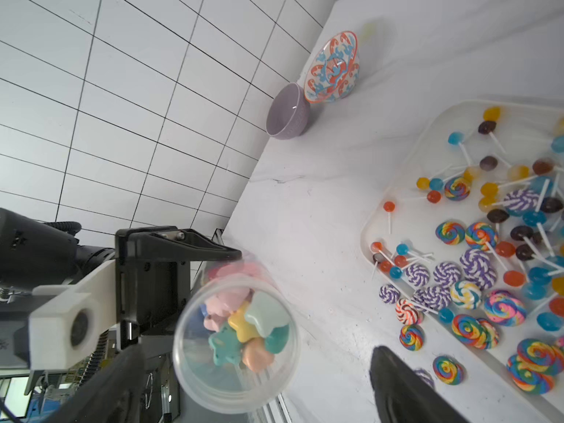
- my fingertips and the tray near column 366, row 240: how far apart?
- ~32.4 centimetres
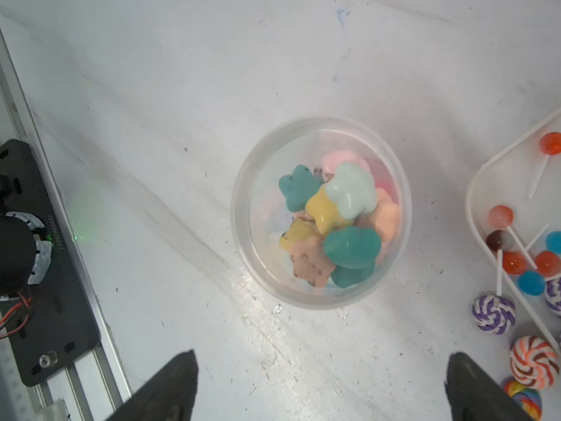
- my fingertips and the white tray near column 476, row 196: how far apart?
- ~16.1 centimetres
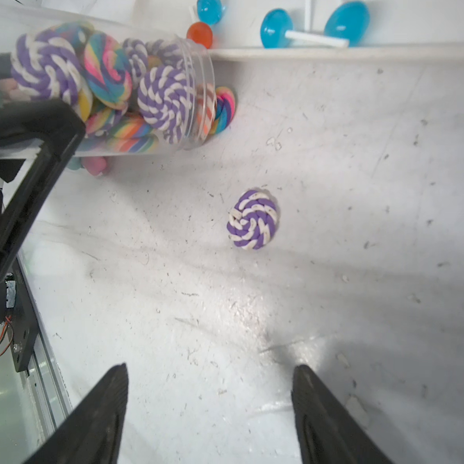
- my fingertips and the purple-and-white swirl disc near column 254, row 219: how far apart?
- ~6.4 centimetres
